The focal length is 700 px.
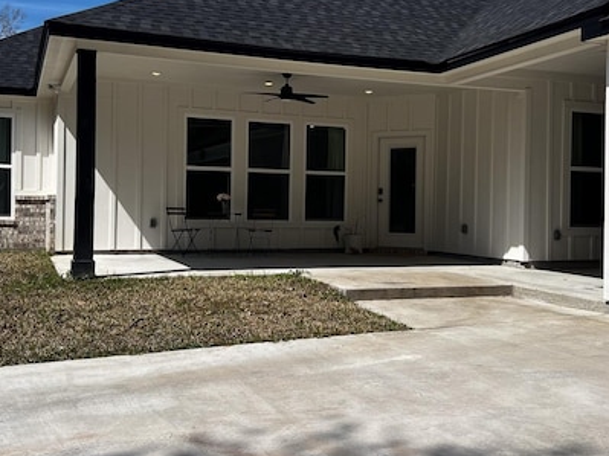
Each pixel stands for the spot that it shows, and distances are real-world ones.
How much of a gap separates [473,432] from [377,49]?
21.2 feet

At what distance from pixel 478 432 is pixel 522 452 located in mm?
310

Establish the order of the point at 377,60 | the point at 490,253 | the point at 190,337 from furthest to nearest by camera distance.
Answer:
the point at 490,253, the point at 377,60, the point at 190,337

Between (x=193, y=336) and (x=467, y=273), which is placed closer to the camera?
(x=193, y=336)

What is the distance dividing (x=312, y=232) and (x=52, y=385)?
825 centimetres

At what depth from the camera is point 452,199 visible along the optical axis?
1145 cm

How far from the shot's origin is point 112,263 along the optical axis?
9.69 m

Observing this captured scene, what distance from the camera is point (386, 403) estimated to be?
4.02 meters

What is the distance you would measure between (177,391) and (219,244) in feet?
24.8

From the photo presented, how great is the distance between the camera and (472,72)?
9337 mm

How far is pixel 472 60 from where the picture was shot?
8704 mm

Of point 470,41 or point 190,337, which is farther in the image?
point 470,41

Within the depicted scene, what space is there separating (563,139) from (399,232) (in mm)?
3321

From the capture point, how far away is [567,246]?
10253 millimetres

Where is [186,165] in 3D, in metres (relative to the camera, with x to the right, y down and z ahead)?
(-1.93, -1.03, 11.46)

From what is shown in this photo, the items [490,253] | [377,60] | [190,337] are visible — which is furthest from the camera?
[490,253]

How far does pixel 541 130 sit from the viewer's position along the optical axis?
1006cm

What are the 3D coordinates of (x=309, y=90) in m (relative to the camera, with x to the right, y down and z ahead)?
(0.08, -2.33, 11.75)

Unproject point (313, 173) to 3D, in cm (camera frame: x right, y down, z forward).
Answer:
(16, -98, 1236)

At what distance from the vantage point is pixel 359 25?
958 cm

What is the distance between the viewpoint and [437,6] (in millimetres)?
10962

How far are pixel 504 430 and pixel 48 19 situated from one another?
246 inches

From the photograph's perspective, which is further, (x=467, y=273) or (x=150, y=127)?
(x=150, y=127)
